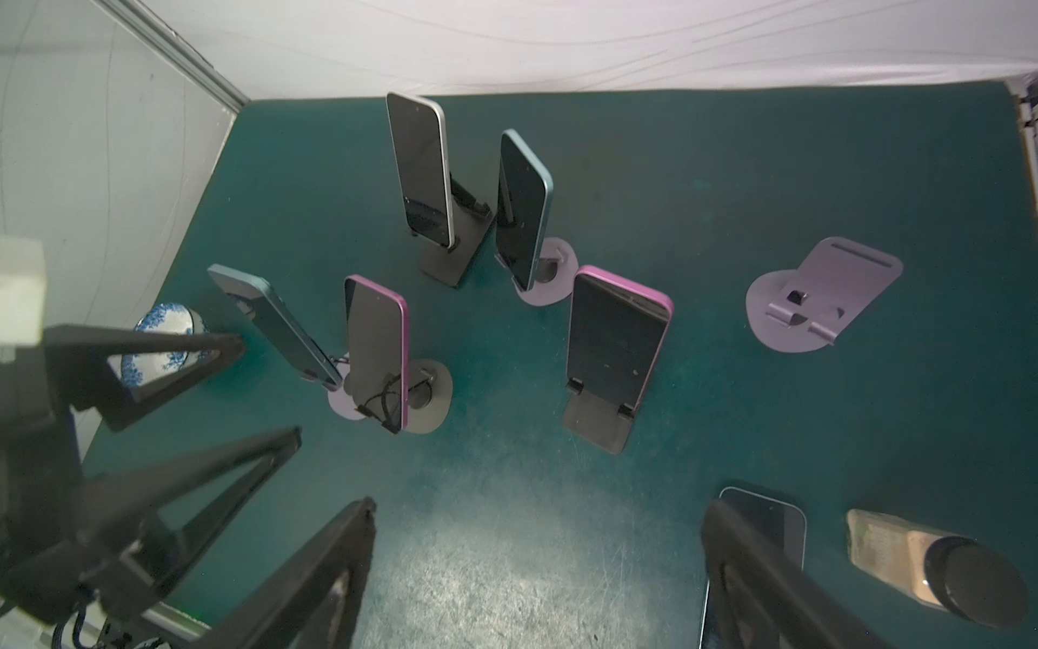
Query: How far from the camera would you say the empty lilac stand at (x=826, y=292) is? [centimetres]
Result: 30.8
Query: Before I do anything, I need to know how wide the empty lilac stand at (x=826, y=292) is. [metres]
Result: 0.073
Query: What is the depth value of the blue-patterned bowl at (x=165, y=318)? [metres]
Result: 0.522
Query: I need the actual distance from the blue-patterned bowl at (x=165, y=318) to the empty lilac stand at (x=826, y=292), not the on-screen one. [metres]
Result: 0.808
